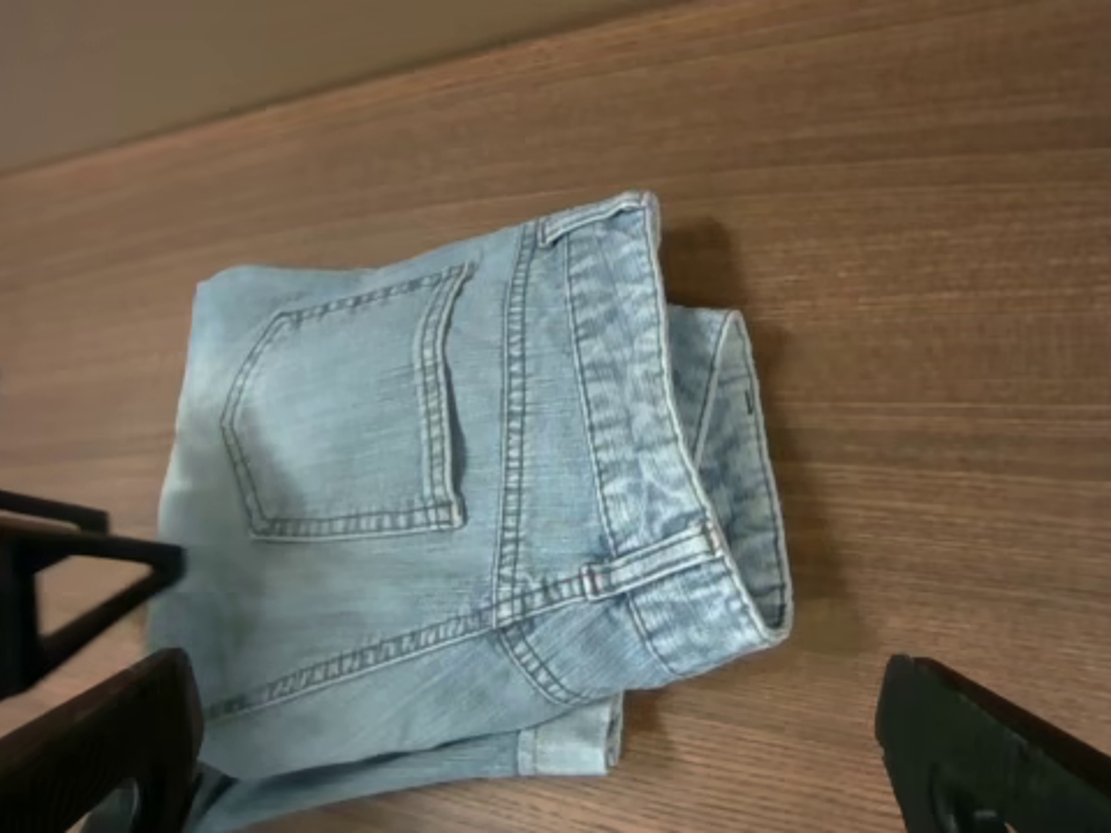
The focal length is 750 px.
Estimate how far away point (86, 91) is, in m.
0.492
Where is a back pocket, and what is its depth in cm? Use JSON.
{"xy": [339, 429], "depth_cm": 34.4}
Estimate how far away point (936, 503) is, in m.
0.266
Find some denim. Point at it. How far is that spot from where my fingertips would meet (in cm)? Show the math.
Where the fingertips would meet: pixel (553, 689), depth ≈ 9.5 cm
Denim: pixel (473, 519), depth ≈ 30.3 cm
Ahead = object depth - fingertip depth = 30.3 - 9.5 = 20.8 cm
Right of the fingertips ≈ -3.3 cm
Down from the fingertips ≈ 0.8 cm
Straight-line distance = sqrt(ahead^2 + right^2 + down^2) = sqrt(20.8^2 + (-3.3)^2 + 0.8^2) = 21.1 cm
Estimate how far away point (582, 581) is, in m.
0.265
